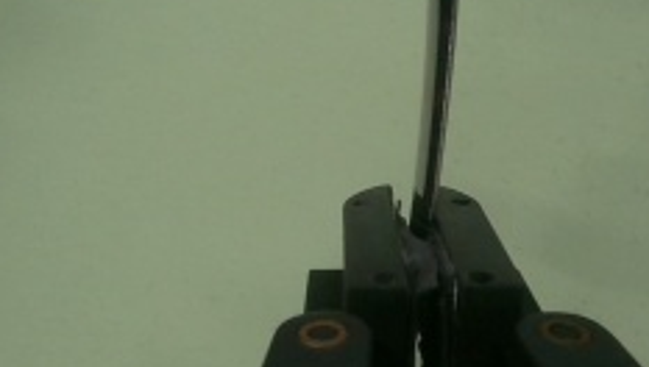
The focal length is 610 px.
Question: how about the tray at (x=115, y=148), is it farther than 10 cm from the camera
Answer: yes

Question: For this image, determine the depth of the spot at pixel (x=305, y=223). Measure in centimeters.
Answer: 17.3

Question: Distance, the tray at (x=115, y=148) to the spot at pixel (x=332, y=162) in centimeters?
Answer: 9.3

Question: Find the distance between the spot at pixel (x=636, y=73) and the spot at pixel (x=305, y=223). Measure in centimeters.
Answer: 9.3

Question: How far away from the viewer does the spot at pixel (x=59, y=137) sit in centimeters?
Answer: 24.2

